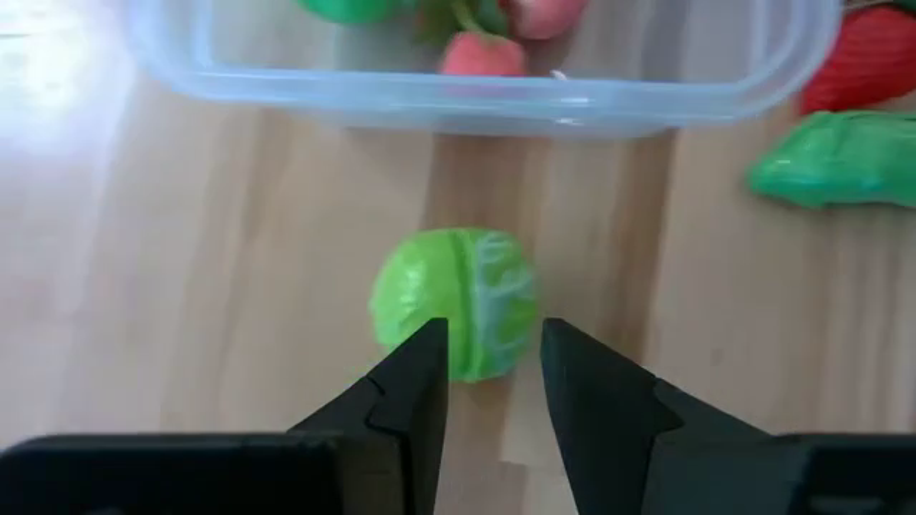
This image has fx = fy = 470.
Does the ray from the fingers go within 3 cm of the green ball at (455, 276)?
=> Yes.
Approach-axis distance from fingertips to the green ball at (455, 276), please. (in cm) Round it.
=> Around 3 cm to go.
